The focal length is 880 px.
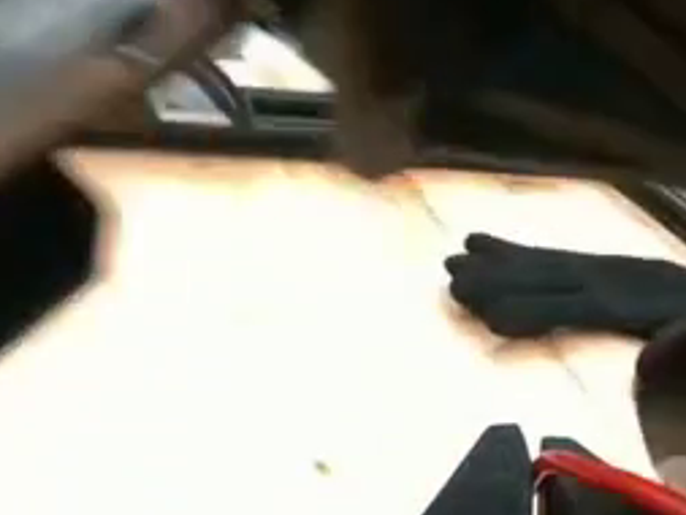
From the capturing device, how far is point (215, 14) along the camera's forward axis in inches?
3.49

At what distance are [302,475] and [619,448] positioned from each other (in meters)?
0.137

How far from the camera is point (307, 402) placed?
0.343 meters

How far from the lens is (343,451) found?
320mm

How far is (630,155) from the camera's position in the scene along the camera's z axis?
9.1cm

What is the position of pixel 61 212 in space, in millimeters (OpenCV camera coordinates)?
(-31, -5, 102)

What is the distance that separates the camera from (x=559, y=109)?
0.303ft

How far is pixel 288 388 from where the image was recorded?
34.8cm

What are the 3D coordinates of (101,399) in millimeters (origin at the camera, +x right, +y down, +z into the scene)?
(-85, 51, 322)

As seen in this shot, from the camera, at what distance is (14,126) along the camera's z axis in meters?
0.080

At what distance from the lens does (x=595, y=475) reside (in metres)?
0.086

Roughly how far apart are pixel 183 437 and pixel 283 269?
0.135m

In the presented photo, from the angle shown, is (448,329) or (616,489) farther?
(448,329)

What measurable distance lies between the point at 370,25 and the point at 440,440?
272mm

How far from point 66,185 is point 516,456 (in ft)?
0.191

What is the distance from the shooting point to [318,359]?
14.52 inches

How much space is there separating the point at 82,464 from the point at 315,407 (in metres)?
0.089

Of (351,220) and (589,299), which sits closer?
(589,299)

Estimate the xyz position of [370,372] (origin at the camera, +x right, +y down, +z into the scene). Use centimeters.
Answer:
(1.2, 4.9, 36.7)

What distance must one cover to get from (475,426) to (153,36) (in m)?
0.286

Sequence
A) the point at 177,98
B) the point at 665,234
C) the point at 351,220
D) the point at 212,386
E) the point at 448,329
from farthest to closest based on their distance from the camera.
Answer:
1. the point at 665,234
2. the point at 177,98
3. the point at 351,220
4. the point at 448,329
5. the point at 212,386

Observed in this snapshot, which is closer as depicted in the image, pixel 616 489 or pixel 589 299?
pixel 616 489

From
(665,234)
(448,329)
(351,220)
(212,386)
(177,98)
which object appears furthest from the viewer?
(665,234)
